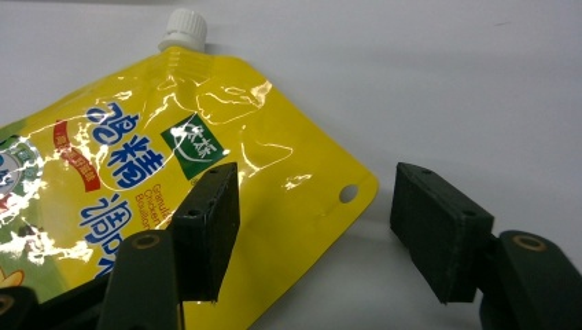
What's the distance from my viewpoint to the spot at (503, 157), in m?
~0.113 m.
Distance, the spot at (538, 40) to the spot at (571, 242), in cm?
~8.9 cm.
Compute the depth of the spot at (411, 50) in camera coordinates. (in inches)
~5.6 in.
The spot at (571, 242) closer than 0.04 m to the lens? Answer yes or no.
No.
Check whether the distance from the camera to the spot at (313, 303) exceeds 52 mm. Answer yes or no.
Yes.
